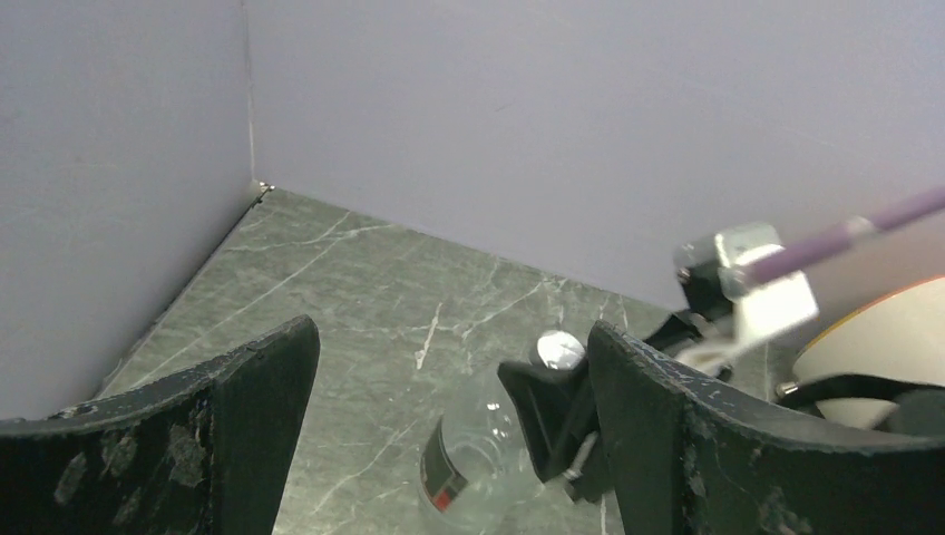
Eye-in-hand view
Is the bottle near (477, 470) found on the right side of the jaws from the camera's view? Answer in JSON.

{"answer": true}

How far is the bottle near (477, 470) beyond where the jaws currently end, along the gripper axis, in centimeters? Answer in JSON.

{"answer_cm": 2.7}

